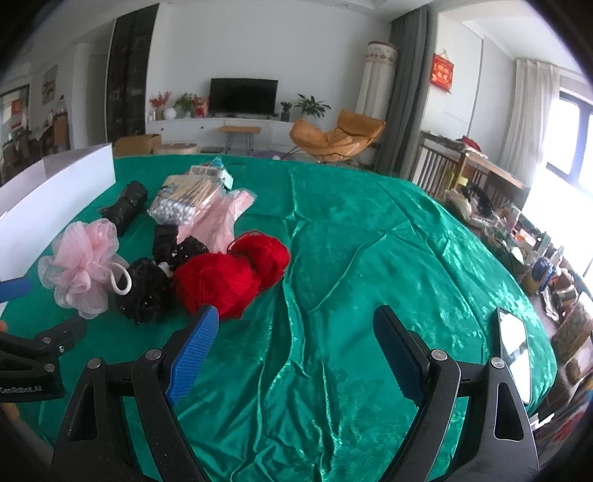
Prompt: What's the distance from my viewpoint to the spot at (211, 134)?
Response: Approximately 2.54 metres.

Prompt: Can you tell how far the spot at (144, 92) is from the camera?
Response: Approximately 2.13 metres.

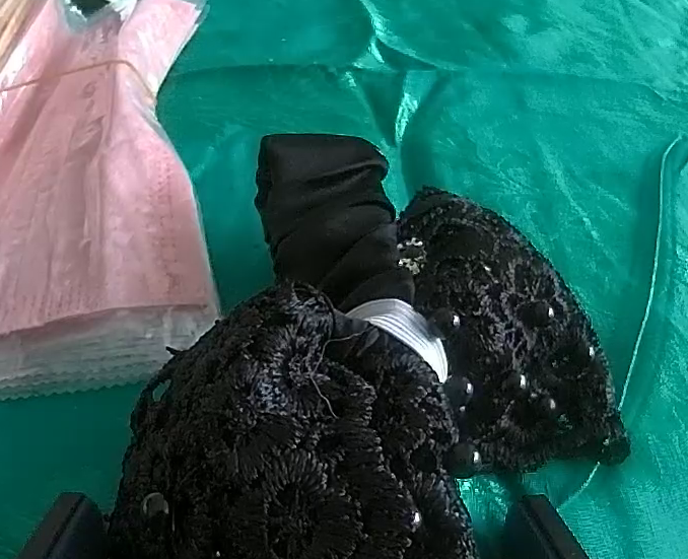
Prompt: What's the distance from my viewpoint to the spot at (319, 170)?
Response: Approximately 0.14 metres.

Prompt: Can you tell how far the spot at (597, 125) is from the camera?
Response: Approximately 0.22 metres.

